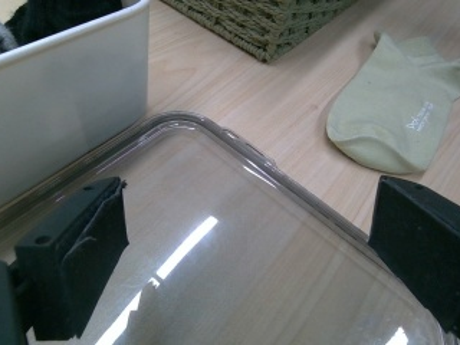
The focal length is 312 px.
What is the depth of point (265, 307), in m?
0.142
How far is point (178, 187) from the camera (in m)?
0.172
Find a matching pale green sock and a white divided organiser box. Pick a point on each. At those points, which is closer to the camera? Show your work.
Matching pale green sock: pixel (403, 108), depth ≈ 23.8 cm
White divided organiser box: pixel (43, 108), depth ≈ 12.9 cm
Compare the depths: 12.9 < 23.8
Answer: white divided organiser box
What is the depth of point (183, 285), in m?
0.143
